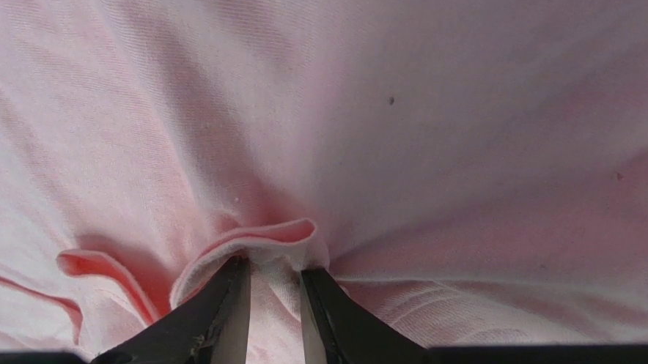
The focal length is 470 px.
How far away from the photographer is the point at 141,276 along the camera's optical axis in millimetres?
179

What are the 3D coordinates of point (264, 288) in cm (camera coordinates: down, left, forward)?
(3.6, 2.0, 15.5)

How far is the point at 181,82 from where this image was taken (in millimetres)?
114

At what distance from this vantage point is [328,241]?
5.27 inches

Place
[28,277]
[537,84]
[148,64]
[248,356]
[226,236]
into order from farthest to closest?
[28,277]
[248,356]
[226,236]
[148,64]
[537,84]

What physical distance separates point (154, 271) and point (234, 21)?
0.363 ft

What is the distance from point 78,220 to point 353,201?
11.2cm

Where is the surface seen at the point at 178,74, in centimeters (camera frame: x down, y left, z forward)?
(-2.6, 3.6, 11.4)

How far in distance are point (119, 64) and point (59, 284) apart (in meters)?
0.14

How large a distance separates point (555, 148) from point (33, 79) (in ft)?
0.44

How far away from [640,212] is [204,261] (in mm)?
110

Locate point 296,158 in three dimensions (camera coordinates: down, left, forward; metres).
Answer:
(-0.006, 0.007, 0.119)

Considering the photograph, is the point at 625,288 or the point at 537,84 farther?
the point at 625,288

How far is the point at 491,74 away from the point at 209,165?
74mm

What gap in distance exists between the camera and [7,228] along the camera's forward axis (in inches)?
7.61

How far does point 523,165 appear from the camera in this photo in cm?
10.3

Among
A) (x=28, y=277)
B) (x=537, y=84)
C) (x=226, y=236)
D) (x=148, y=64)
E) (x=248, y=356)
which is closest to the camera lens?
(x=537, y=84)

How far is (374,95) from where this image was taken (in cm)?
10.2

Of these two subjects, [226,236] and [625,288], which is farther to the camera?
[226,236]

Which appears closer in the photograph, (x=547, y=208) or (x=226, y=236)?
(x=547, y=208)

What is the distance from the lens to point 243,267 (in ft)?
0.42

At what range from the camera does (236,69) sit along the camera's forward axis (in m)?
0.11

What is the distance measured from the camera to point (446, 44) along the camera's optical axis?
92 mm
